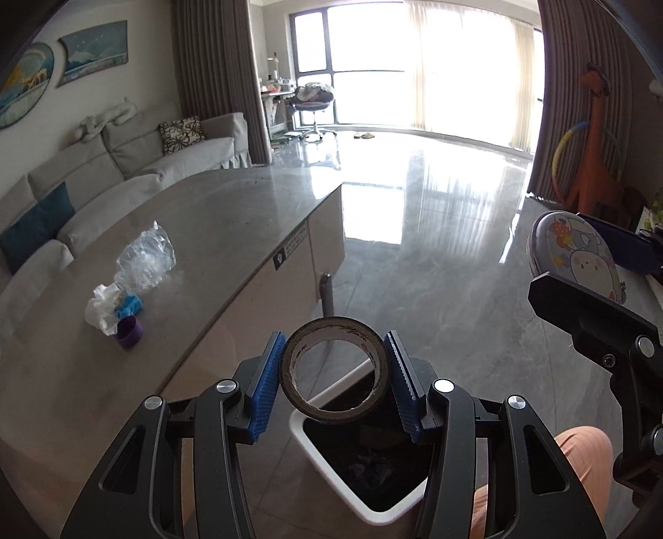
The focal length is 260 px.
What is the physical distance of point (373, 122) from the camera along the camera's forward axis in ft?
10.914

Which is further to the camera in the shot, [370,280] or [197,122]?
[197,122]

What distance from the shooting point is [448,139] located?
2919 mm

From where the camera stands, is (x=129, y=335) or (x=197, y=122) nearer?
(x=129, y=335)

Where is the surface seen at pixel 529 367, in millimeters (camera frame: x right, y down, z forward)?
(598, 271, 568)

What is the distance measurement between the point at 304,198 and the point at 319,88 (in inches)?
124.72

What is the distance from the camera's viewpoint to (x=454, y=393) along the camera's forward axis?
68 mm

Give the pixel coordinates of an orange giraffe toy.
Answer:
(593, 157)

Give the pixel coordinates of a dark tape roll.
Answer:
(307,402)

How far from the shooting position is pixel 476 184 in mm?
1643

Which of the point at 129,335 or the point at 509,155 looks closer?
the point at 129,335

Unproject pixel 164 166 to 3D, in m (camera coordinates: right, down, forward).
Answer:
(-1.083, -0.712, 1.270)

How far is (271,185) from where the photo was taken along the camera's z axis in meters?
0.609

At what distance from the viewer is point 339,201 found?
60.4 cm

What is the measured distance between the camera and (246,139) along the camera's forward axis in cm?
187.6

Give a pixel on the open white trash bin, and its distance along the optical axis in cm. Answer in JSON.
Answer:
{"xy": [332, 472], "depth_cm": 24.9}

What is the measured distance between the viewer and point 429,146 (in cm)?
254.8

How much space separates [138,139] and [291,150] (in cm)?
171.6

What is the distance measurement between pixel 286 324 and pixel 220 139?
1.812 metres

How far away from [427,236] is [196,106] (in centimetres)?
245.9
